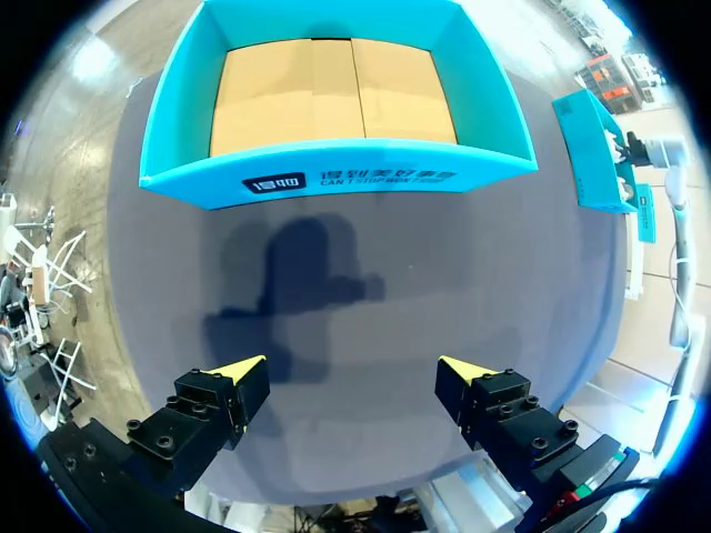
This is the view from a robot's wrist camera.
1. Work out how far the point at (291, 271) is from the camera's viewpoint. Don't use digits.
Two hundred eighty-four millimetres
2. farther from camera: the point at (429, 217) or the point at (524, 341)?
The point at (524, 341)
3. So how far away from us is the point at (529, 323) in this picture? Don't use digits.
Three hundred sixty-two millimetres
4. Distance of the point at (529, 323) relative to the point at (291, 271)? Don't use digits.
Four hundred forty-three millimetres
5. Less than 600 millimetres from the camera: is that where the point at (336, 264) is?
Yes
